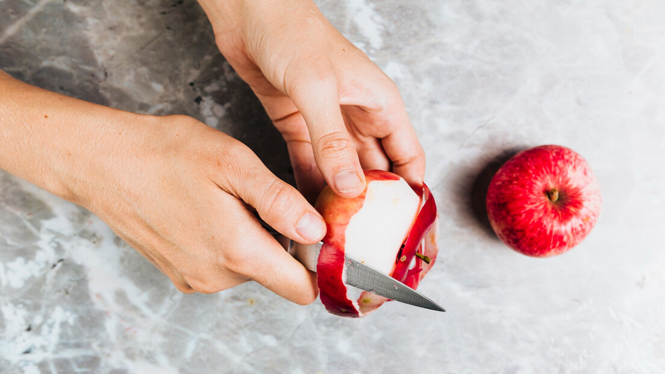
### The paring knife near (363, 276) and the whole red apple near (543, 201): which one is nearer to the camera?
The paring knife.

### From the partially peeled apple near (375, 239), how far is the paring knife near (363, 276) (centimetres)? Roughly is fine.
About 2 cm.

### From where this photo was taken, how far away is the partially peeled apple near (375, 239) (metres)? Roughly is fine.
About 0.26 m.

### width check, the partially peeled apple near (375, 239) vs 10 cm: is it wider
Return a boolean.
False

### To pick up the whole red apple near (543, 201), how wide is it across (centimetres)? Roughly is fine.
About 7 cm.

